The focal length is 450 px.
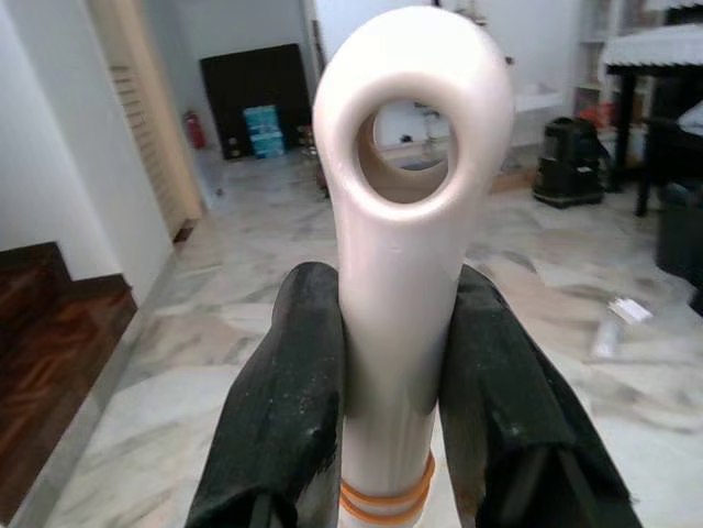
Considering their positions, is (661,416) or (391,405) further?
(661,416)

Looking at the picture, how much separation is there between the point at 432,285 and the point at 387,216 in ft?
0.046

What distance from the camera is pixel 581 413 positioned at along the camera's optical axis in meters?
0.083

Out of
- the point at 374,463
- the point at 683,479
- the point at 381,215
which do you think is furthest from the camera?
the point at 683,479

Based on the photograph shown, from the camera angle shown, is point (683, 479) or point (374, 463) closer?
point (374, 463)

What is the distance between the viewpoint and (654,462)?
897mm

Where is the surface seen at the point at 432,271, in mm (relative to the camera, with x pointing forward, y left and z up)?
(68, -12, -1)

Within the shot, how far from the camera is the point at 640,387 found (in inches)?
41.35

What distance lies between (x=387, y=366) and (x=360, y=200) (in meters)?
0.030

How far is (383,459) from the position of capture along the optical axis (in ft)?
0.300

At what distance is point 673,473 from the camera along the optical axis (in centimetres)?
87.6

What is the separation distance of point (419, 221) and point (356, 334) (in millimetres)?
24

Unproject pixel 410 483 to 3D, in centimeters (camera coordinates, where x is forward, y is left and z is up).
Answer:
(9.9, -1.2, -4.9)

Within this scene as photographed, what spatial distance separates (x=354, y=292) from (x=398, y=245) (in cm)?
1.2

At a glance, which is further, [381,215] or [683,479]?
[683,479]

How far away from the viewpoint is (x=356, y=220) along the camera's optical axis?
0.066m

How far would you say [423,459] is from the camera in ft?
0.323

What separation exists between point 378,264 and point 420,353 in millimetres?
19

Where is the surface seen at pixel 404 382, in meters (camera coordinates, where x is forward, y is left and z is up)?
(0.079, -0.009, -0.021)

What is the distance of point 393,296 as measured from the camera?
0.226 feet

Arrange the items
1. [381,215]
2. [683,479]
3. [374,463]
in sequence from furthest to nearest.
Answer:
[683,479]
[374,463]
[381,215]

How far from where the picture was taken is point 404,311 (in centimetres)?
7.1
